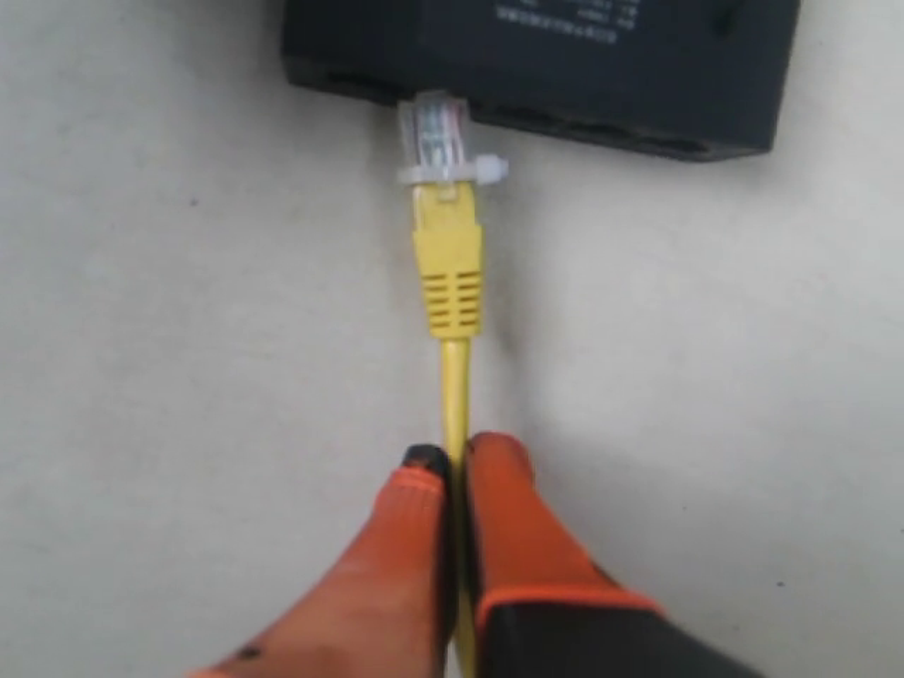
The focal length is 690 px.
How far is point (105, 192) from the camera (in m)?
0.125
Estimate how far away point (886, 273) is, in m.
0.154
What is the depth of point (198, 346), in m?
0.132
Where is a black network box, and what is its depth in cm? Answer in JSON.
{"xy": [680, 78], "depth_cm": 11.6}
